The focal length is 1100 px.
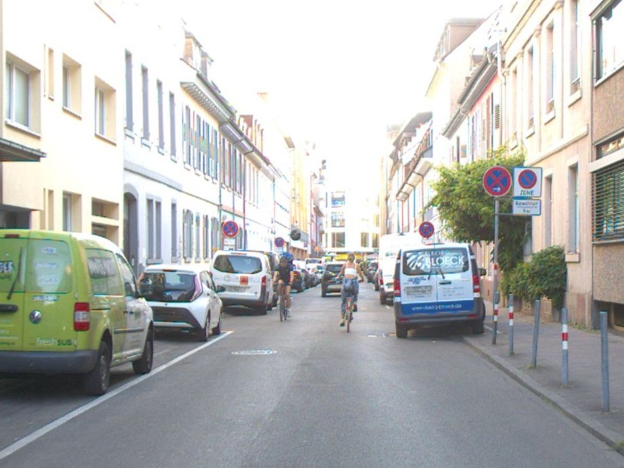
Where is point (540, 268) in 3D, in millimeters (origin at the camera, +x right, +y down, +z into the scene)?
(5411, 781, 25622)

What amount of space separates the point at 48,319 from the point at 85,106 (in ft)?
49.0

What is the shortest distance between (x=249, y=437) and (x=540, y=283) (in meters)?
17.4

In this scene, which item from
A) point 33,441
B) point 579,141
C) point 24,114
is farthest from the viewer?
point 579,141

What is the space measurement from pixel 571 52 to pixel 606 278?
6.18m

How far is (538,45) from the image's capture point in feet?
96.5

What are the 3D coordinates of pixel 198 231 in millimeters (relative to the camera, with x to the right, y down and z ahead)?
(-4676, -87, 45810)

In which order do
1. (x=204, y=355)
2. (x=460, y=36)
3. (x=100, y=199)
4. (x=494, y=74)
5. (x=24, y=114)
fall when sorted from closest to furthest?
1. (x=204, y=355)
2. (x=24, y=114)
3. (x=100, y=199)
4. (x=494, y=74)
5. (x=460, y=36)

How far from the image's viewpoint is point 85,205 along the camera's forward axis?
26.4 m

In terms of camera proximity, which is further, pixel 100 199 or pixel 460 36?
pixel 460 36

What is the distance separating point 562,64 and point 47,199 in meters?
12.3

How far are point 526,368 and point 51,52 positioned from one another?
1358 cm

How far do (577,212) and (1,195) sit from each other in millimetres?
12755

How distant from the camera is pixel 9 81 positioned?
20.7 meters

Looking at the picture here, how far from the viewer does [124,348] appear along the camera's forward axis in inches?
551

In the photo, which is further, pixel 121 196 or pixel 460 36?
pixel 460 36

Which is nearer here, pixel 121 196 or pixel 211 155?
pixel 121 196

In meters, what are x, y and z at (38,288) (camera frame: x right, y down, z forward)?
(-3.02, 0.58, 12.34)

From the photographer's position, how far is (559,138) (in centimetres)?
2610

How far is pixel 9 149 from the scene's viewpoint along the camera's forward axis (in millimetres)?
17684

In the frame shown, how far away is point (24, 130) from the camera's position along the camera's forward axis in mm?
21037

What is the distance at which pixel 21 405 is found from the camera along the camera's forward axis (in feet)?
39.1

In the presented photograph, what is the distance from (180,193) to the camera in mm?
41383
